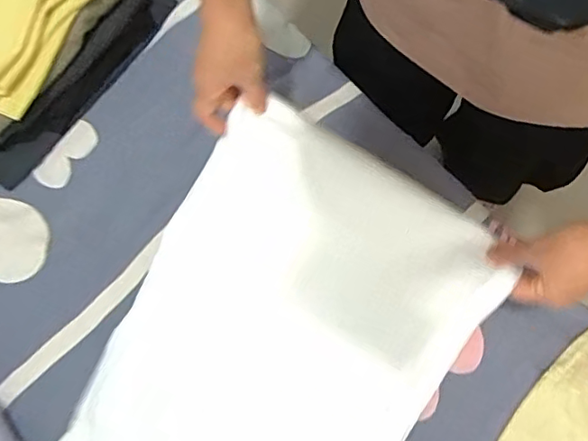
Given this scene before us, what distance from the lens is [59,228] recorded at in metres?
0.751

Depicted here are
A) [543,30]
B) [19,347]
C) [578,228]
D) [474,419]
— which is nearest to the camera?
[578,228]

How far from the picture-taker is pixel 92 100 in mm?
782

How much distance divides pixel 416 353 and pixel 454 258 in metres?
0.091

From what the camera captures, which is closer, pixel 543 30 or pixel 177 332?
pixel 543 30

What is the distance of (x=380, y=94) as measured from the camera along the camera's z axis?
931mm

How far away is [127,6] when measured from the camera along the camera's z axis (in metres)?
0.745

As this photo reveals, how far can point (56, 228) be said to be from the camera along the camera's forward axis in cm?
75.3

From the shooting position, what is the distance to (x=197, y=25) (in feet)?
2.582

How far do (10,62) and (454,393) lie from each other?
0.634 m

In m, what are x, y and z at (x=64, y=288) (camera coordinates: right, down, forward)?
(-0.273, 0.078, 0.735)

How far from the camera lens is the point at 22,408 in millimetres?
713

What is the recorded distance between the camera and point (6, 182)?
0.773 metres

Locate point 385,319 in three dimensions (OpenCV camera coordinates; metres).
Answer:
(0.086, 0.088, 0.521)

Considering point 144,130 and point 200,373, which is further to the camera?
point 144,130

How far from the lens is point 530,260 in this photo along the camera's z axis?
449mm

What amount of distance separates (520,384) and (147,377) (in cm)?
42.4

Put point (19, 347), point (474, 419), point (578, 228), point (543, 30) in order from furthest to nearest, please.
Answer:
point (19, 347)
point (474, 419)
point (543, 30)
point (578, 228)

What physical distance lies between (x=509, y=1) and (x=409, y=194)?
0.197 m

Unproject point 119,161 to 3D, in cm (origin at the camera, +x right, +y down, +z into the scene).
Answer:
(-22.3, -8.0, 76.7)

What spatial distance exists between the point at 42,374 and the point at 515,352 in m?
0.556

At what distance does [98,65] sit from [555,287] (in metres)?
0.622

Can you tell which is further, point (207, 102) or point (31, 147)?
point (31, 147)
